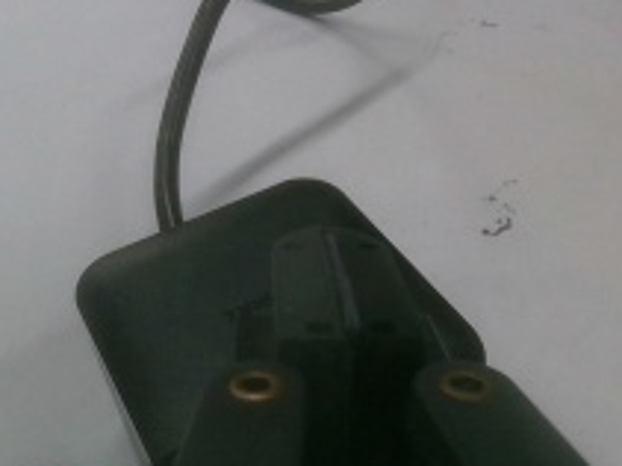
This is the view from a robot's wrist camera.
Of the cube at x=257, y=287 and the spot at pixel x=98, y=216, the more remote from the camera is the spot at pixel x=98, y=216.
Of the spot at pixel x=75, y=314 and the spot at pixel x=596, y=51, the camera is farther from the spot at pixel x=596, y=51.
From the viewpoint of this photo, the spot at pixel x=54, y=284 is one hundred eighty-nine millimetres away.
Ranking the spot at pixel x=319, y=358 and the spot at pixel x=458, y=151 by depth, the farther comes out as the spot at pixel x=458, y=151.
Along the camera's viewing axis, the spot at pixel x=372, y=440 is eighty-one millimetres out.
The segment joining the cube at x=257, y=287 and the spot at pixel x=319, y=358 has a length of twenty millimetres.
